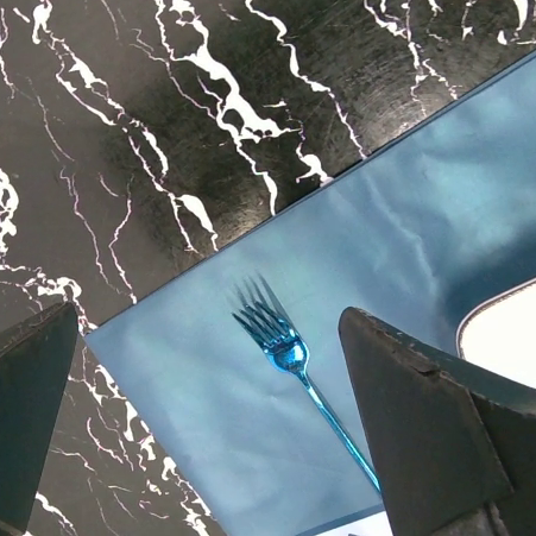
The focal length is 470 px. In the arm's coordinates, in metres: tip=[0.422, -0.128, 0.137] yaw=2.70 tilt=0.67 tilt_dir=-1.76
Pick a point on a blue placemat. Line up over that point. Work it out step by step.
Blue placemat: pixel (475, 205)
Where the gripper would land: (252, 245)
Error right in the picture ≈ 0.115 m
Error up in the picture ≈ 0.028 m
Picture right, in the arm's axes = (cos(yaw), sin(yaw)) = (cos(2.70), sin(2.70)) = (-0.904, 0.427)
Picture up, in the arm's axes = (-sin(yaw), cos(yaw)) = (-0.427, -0.904)
Move = error right × picture right + error up × picture up = 0.115 × (-0.904, 0.427) + 0.028 × (-0.427, -0.904) = (-0.116, 0.024) m
Target = tip + move = (0.422, -0.128) + (-0.116, 0.024) = (0.306, -0.104) m
Length of the move = √((-0.116)² + 0.024²) = 0.118 m
Lined up already (within 0.02 m)? 0.118 ≥ 0.02, so no
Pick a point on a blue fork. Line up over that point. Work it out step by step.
Blue fork: pixel (262, 315)
Where the gripper would land: (252, 245)
Error right in the picture ≈ 0.008 m
Error up in the picture ≈ -0.042 m
Picture right, in the arm's axes = (cos(yaw), sin(yaw)) = (cos(2.70), sin(2.70)) = (-0.904, 0.427)
Picture up, in the arm's axes = (-sin(yaw), cos(yaw)) = (-0.427, -0.904)
Move = error right × picture right + error up × picture up = 0.008 × (-0.904, 0.427) + (-0.042) × (-0.427, -0.904) = (0.011, 0.041) m
Target = tip + move = (0.422, -0.128) + (0.011, 0.041) = (0.433, -0.087) m
Length of the move = √(0.011² + 0.041²) = 0.042 m
Lined up already (within 0.02 m)? 0.042 ≥ 0.02, so no
